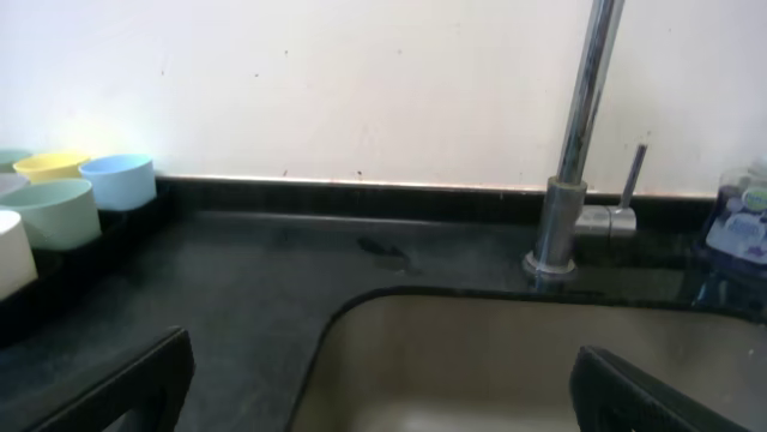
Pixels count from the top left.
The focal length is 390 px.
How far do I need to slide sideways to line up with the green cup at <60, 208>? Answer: Something like 31.5 cm left.
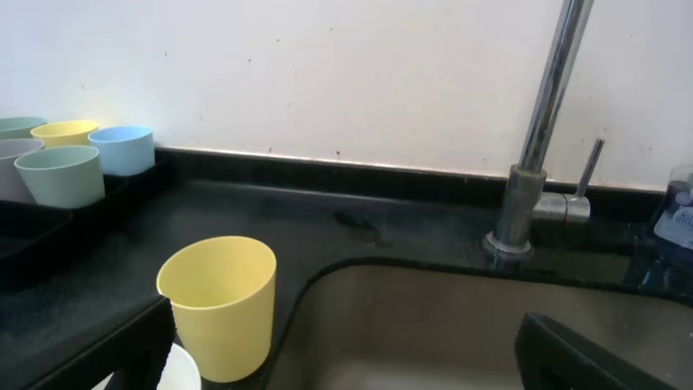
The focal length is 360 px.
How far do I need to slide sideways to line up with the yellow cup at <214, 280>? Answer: Something like 10.3 cm left.
